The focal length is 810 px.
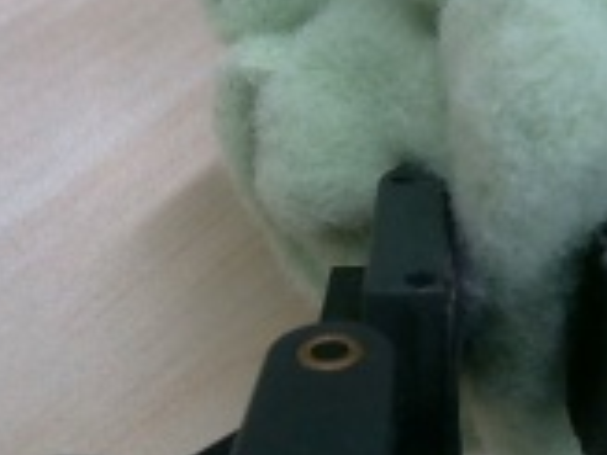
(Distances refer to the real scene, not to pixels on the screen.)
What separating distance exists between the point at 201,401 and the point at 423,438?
7.0 cm

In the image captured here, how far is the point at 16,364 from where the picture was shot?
133mm

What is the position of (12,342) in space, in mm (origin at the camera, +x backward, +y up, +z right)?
(-134, -17, -43)

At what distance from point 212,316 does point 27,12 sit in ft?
0.218

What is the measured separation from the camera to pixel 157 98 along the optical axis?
0.157 m

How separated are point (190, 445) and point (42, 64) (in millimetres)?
73

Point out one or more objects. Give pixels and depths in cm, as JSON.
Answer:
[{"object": "fluff", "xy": [523, 334], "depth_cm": 8.3}, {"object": "glove", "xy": [490, 75], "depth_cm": 7.0}]

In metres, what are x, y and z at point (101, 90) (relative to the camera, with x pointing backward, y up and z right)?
(-0.155, 0.026, -0.036)

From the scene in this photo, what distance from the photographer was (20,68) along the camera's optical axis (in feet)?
0.498

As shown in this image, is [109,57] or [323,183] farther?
[109,57]

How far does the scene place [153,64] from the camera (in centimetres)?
16.0

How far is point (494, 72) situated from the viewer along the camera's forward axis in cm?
7.0

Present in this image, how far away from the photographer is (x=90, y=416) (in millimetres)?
133

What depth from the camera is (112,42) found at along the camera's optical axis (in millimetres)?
159

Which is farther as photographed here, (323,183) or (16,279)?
(16,279)

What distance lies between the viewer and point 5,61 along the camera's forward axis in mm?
151

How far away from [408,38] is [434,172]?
0.048 feet

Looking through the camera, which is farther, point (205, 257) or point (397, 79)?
point (205, 257)
